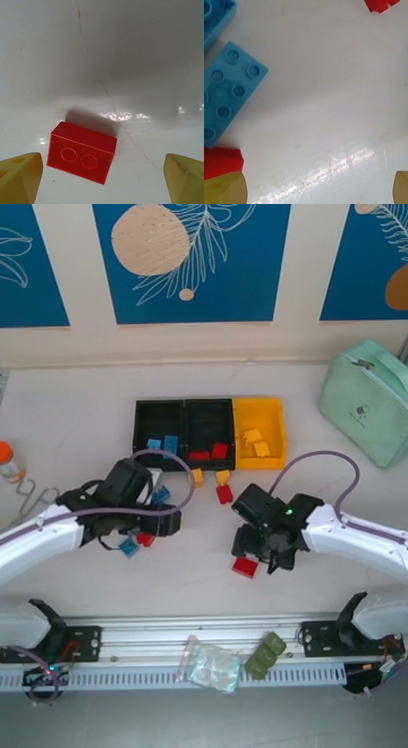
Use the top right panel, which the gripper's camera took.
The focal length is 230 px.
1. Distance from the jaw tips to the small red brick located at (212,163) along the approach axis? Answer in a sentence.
Counting only the direction the gripper points, the small red brick located at (212,163) is ahead of the jaw tips by 3.4 centimeters.
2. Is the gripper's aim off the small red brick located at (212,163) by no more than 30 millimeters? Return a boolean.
false
